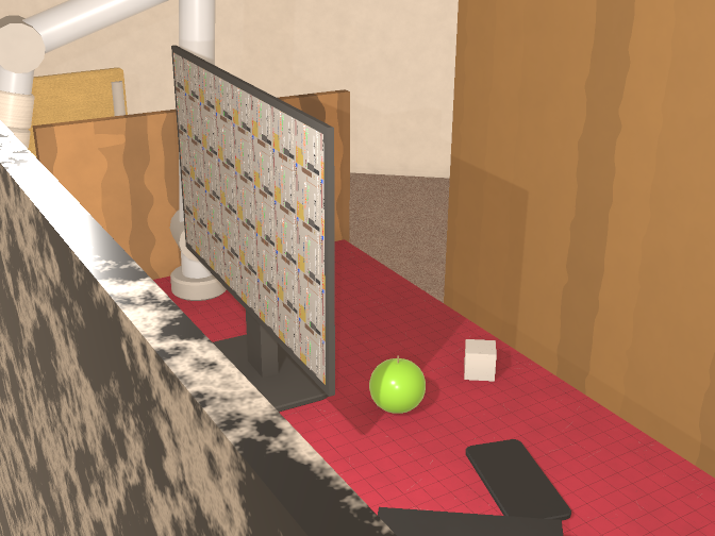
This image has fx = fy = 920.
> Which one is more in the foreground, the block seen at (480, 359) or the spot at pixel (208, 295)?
The block seen at (480, 359)
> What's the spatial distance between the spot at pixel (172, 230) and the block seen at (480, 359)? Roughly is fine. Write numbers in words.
Fifty-nine centimetres
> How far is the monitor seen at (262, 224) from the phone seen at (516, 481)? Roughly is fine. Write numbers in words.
Forty-five centimetres
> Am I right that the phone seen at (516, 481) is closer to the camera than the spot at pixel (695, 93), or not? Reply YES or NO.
YES
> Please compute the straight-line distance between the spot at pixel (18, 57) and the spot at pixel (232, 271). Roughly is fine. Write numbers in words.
Forty-four centimetres
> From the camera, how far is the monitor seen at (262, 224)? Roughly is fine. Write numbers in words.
One hundred nineteen centimetres
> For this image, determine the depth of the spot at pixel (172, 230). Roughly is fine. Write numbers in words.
One hundred fifty-eight centimetres
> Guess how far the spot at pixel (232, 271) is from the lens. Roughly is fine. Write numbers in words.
One hundred thirty-three centimetres
